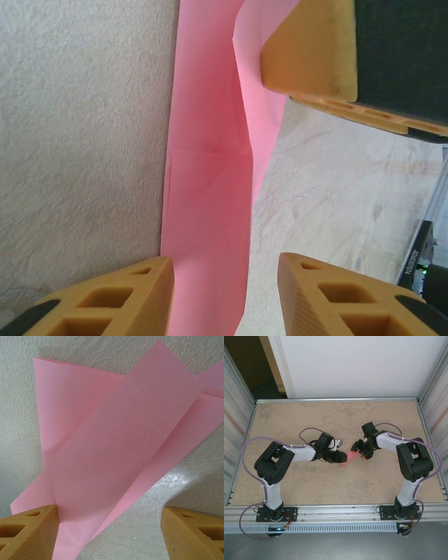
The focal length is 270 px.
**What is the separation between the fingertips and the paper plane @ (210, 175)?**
Around 1.4 in, I'd say.

